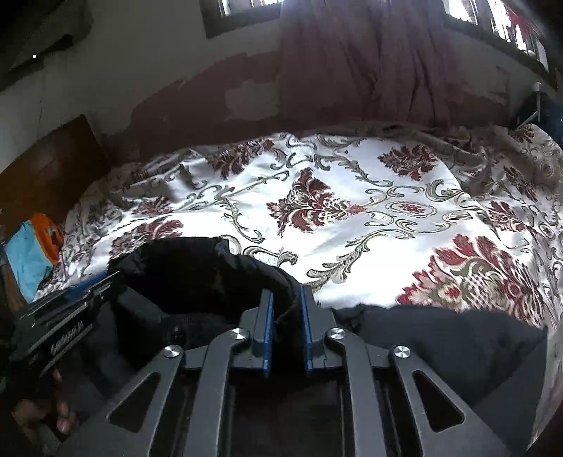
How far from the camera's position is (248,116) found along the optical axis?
0.72 m

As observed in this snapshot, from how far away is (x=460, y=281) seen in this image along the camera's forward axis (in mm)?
120

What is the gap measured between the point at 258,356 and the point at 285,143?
18.51 inches

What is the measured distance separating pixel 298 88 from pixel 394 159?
42.3cm

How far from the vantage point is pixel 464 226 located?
168mm

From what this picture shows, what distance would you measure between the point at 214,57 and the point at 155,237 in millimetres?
735

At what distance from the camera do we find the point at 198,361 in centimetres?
6.5

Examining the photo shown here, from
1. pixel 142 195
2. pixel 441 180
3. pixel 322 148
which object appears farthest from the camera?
pixel 142 195

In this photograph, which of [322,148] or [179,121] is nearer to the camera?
[322,148]

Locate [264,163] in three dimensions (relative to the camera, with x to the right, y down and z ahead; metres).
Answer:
(-0.037, -0.161, 0.454)

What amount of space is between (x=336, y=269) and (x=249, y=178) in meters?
0.32

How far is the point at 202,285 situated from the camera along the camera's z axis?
169 millimetres

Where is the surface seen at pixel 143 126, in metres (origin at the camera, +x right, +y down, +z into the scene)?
(-0.664, -0.532, 0.778)

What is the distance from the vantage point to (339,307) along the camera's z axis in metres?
0.16

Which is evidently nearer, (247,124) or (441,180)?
(441,180)

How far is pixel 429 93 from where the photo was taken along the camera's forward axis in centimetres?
46.5

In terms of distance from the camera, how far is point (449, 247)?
0.15m
